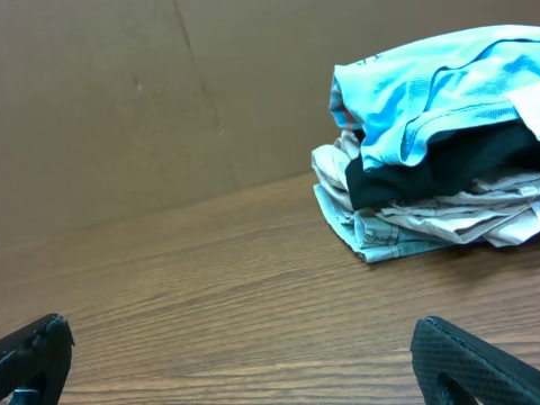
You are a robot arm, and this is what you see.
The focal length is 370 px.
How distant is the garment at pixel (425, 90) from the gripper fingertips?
30.1 cm.
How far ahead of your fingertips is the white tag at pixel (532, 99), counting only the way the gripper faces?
21.7 cm.
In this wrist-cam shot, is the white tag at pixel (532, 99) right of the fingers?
Yes.
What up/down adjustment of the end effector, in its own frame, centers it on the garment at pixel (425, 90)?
Up: 2.8 cm.
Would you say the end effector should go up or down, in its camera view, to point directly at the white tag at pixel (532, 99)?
Up.
